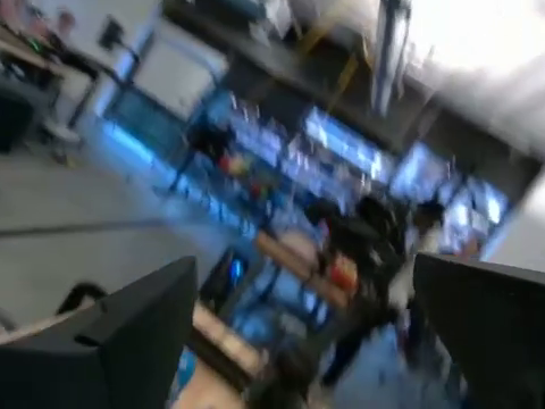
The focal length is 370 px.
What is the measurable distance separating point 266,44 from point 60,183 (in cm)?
220.2

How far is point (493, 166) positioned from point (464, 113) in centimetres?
47.5

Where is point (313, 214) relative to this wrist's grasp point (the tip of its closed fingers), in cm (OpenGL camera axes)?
(6.1, 0.3, -52.3)

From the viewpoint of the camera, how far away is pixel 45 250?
216.6cm

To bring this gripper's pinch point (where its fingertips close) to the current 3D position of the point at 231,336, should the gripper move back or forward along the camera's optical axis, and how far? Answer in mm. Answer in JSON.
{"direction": "forward", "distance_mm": 809}

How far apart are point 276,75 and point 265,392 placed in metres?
3.117

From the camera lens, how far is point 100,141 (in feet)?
13.379

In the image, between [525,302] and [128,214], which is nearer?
[525,302]

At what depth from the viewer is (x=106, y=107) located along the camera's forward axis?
401.8 centimetres

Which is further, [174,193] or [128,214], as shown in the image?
[174,193]

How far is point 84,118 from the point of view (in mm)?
4008

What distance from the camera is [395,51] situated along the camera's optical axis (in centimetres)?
253.9

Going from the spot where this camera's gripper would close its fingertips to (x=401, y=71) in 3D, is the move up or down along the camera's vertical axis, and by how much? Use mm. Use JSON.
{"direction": "up", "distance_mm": 1055}

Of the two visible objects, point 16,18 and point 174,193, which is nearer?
point 16,18

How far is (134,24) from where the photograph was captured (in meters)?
3.747

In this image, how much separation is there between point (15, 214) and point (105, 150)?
1.990m

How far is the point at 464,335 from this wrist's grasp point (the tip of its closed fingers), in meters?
0.044

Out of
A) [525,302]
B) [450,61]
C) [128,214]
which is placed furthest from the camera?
[128,214]

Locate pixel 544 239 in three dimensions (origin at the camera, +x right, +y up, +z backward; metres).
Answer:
(2.071, -0.264, -2.777)

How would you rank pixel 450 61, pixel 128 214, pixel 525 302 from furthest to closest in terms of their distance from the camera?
pixel 128 214 → pixel 450 61 → pixel 525 302

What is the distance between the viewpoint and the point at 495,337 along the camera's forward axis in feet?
0.242

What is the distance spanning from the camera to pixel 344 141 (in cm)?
330.9

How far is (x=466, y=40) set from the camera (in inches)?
89.08

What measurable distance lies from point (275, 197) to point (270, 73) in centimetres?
116.8

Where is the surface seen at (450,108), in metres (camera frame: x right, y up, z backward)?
(1.424, 0.769, -2.942)

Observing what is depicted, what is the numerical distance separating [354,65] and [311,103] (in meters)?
0.493

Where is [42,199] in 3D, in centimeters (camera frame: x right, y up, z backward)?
(-169.2, 3.8, -267.8)
